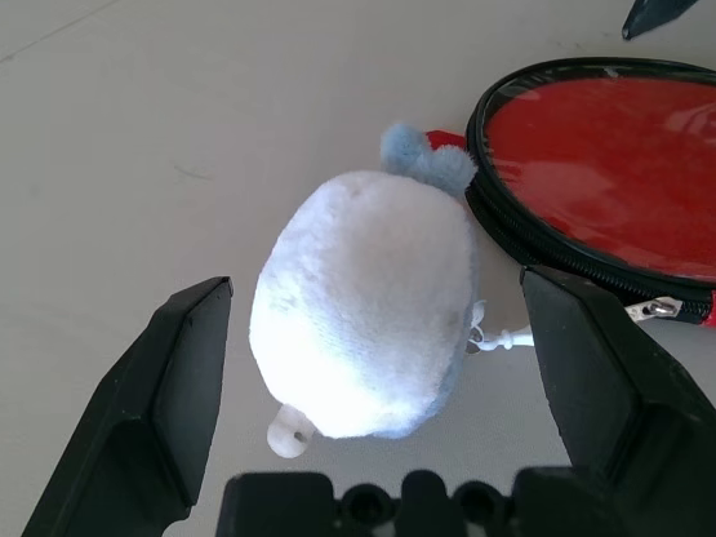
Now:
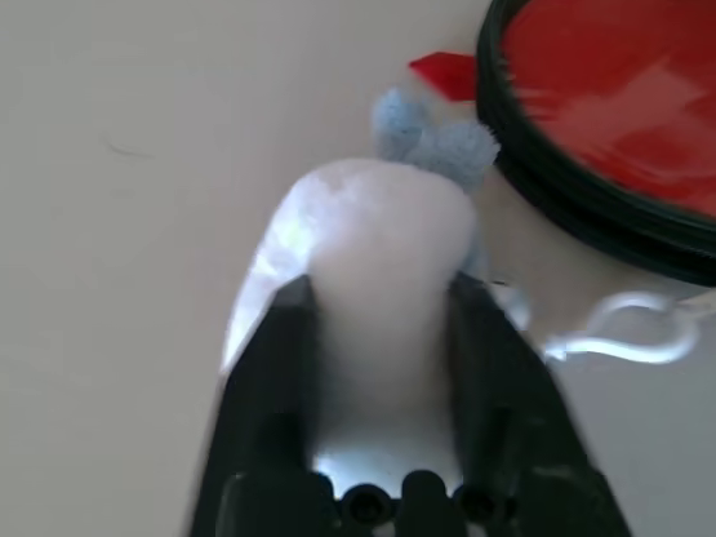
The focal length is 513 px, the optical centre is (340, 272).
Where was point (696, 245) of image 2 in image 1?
[608, 276]
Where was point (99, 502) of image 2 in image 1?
hidden
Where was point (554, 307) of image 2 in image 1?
[504, 313]
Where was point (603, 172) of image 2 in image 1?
[548, 220]
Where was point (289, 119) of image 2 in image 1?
[317, 160]
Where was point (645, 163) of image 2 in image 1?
[579, 219]
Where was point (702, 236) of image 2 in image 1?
[612, 269]
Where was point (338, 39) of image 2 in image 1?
[361, 110]
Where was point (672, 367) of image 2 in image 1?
hidden
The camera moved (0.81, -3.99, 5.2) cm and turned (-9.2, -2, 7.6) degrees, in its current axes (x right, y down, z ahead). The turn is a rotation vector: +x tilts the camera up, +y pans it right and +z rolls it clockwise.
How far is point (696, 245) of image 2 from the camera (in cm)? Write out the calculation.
Same point in image 1: (608, 276)
Lens distortion: small
Without the rotation = (608, 276) rotated by (9.2, 2, -7.6) degrees = (629, 154)
Shift in y = 154 - 245 = -91 px
Pixels from centre = 154 - 272 = -118 px
Depth = (focal length · move down - pixels from centre · move ahead) / shift = (513 · (-3.99) - (-118) · 5.2) / (-91) = (-2046.87 - (-613.6)) / (-91) = -1433.27 / (-91) = 15.8 cm
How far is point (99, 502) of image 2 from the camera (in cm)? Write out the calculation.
Same point in image 1: hidden, so can't triangulate
Estimated depth ≈ 15.3 cm
